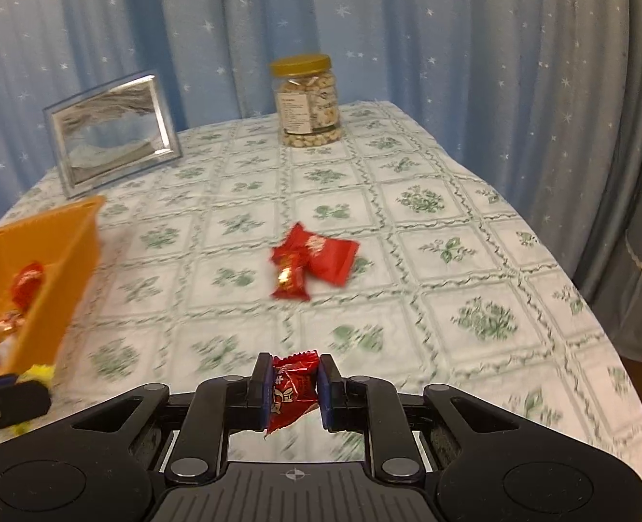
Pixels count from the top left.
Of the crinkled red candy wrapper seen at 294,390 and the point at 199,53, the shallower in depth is the crinkled red candy wrapper seen at 294,390.
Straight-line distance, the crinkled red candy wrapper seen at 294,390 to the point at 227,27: 29.7 inches.
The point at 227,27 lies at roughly 24.5 inches from the camera.
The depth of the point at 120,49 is 24.6 inches.
